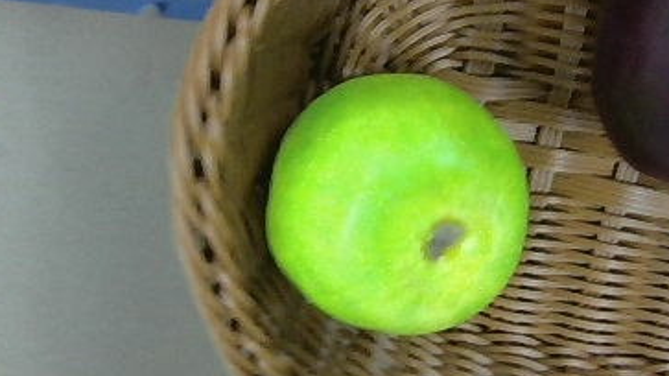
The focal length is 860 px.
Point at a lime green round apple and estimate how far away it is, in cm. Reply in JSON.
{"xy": [400, 192], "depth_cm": 24.7}
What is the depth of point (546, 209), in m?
0.318
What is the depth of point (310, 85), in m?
0.298
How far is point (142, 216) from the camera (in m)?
0.321
